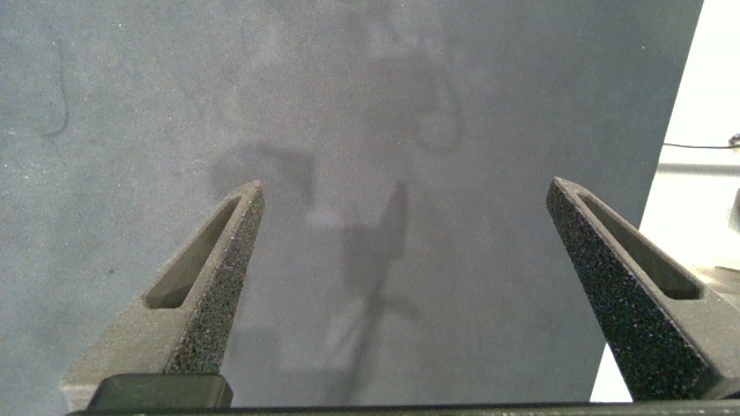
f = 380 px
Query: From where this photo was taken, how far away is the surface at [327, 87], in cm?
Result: It's about 24.4 cm away.
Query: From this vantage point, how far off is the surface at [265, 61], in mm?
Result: Its depth is about 231 mm.
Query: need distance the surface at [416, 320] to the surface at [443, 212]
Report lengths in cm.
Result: The distance is about 8.7 cm.
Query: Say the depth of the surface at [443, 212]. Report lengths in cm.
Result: Estimated at 28.2 cm.
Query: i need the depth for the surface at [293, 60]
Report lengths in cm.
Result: Around 23.6 cm.
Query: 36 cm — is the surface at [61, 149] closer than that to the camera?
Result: yes
